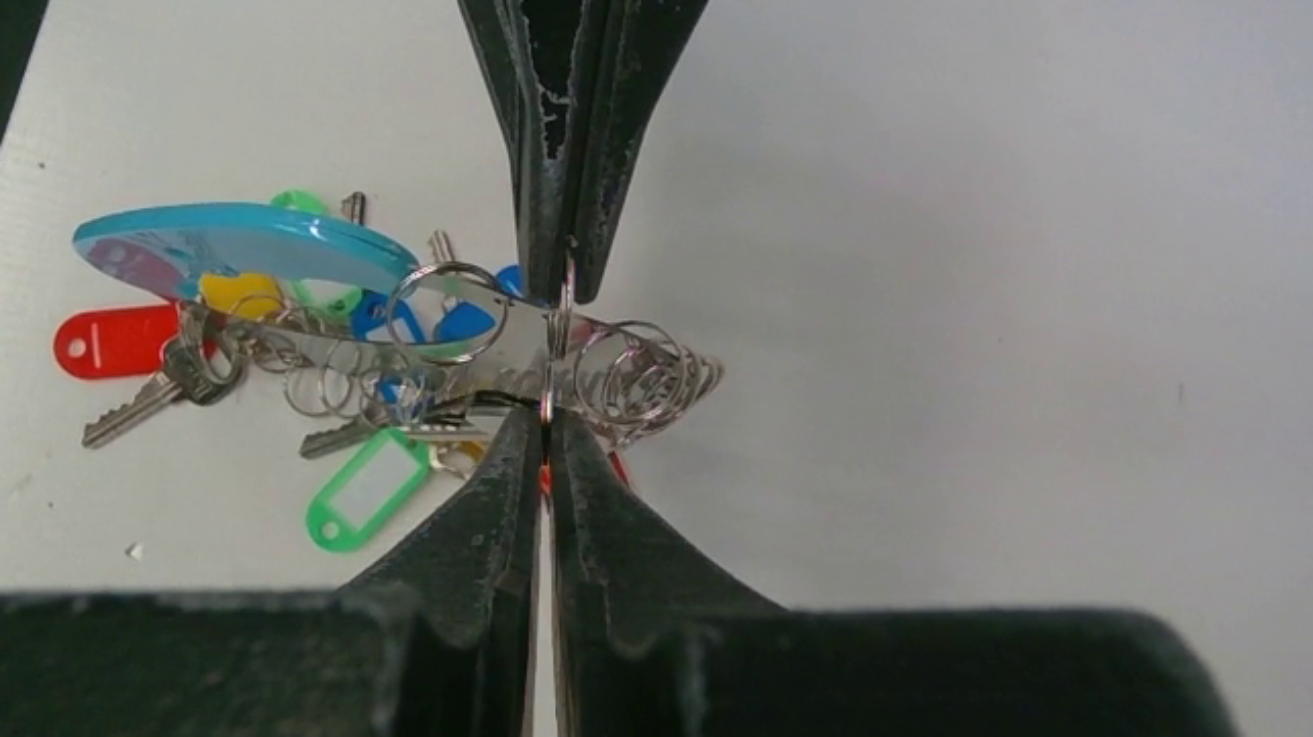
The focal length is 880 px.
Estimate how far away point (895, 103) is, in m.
0.42
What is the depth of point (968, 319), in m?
0.40
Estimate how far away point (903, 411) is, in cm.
38.1
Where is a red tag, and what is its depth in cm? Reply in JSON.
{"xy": [111, 341], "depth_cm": 28.2}
